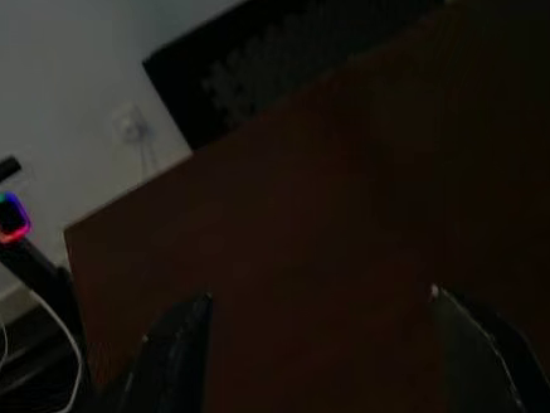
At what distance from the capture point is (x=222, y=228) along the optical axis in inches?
15.02

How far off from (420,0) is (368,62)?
26.60 inches

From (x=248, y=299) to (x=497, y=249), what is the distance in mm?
150

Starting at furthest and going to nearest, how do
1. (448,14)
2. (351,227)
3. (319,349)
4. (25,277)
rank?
(25,277)
(448,14)
(351,227)
(319,349)

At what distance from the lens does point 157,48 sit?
112.0 centimetres

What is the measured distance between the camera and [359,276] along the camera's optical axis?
11.97 inches

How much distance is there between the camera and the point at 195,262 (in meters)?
0.366

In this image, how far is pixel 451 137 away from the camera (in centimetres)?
36.4

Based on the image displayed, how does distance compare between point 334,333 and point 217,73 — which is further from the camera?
point 217,73

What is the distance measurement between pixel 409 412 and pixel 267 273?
0.428ft

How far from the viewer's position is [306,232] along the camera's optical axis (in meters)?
0.347

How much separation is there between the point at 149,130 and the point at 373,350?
3.357 ft

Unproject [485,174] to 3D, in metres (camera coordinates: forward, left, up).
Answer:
(0.325, -0.133, 0.020)

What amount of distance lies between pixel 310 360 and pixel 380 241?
0.292ft

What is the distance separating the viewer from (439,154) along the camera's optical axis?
35.5 cm

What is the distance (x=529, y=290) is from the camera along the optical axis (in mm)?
257

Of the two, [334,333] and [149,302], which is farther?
[149,302]

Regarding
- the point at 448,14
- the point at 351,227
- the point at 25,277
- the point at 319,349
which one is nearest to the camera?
the point at 319,349

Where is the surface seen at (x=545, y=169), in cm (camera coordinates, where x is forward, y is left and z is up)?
(31.0, -16.4, 2.2)

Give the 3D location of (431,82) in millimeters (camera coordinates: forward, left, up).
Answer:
(423, -127, 100)

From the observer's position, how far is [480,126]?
36.0cm

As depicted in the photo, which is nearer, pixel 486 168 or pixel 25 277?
pixel 486 168

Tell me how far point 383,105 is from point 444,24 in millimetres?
123
